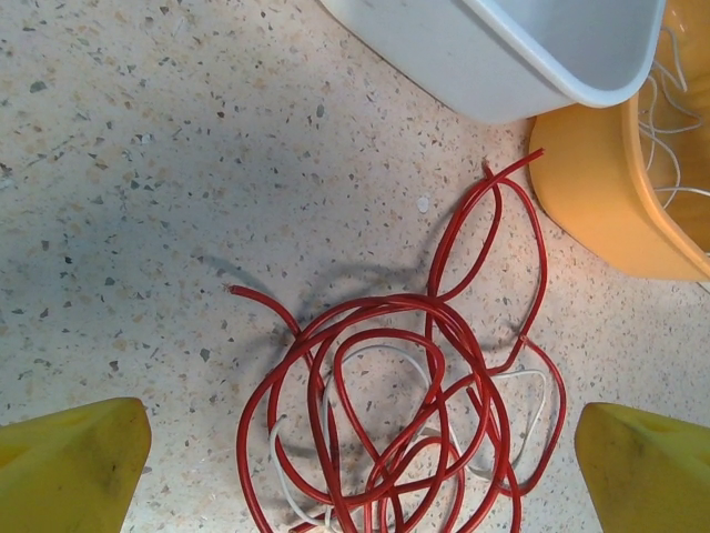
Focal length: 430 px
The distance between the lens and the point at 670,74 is thirty-three centimetres.
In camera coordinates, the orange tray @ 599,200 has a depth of twenty-one centimetres.
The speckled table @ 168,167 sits fifteen centimetres from the camera.
